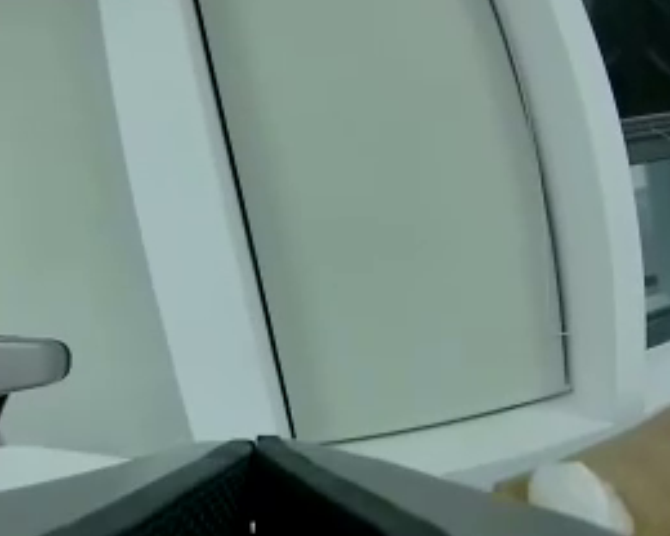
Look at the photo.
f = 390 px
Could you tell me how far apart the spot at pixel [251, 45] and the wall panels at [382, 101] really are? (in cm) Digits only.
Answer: 37.6
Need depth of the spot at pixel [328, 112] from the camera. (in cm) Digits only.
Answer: 94.5
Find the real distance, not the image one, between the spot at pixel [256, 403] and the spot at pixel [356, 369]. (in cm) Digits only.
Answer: 29.4
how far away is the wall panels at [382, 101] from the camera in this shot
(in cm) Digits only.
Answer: 94.7
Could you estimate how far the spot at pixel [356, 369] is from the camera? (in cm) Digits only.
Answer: 103.2
